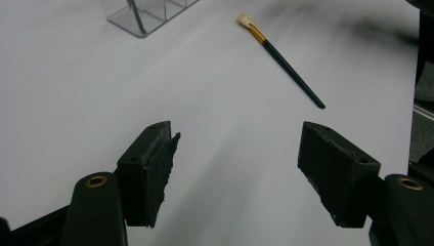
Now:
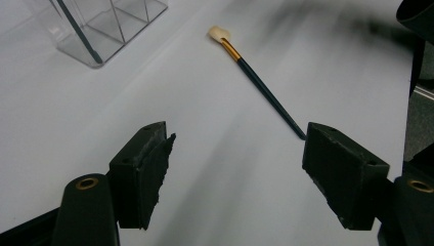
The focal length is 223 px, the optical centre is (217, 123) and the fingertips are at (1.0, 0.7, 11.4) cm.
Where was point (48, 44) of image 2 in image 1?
[100, 16]
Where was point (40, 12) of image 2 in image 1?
out of view
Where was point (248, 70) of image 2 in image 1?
[272, 50]
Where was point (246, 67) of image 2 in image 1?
[271, 48]
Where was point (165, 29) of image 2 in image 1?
[200, 13]
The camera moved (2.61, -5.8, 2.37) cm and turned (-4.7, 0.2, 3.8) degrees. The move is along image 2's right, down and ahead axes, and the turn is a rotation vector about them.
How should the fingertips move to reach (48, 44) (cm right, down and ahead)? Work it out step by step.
In image 1: (100, 16)
Lens distortion: small
With the camera's turn undone = (100, 16) rotated by (4.7, -0.2, -3.8) degrees = (86, 1)
Parallax in y = 1 - 44 = -43 px
Pixels from centre = 1 - 123 = -122 px
Depth = (focal length * move down - pixels from centre * move ahead) / parallax = (223 * (-5.8) - (-122) * 2.37) / (-43) = (-1293.4 - (-289.14)) / (-43) = -1004.26 / (-43) = 23.4 cm
Right of the camera = (x - centre x) * depth / focal length = (48 - 217) * 23.4 / 223 = -17.7 cm
Down from the camera = (y - centre y) * depth / focal length = (44 - 123) * 23.4 / 223 = -8.3 cm
From the fingertips = (right, down, depth) - fingertips = (-17.7, -8.3, 23.4) - (1.0, 0.7, 11.4) = (-18.7, -9.0, 12.0) cm
Between the fingers? no
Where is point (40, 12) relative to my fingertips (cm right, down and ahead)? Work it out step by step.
In image 1: out of view, so can't triangulate
Estimated depth: about 19.5 cm
Right of the camera = (x - centre x) * depth / focal length = (40 - 217) * 19.5 / 223 = -15.5 cm
Down from the camera = (y - centre y) * depth / focal length = (12 - 123) * 19.5 / 223 = -9.7 cm
From the fingertips = (right, down, depth) - fingertips = (-15.5, -9.7, 19.5) - (1.0, 0.7, 11.4) = (-16.5, -10.4, 8.1) cm
Between the fingers? no
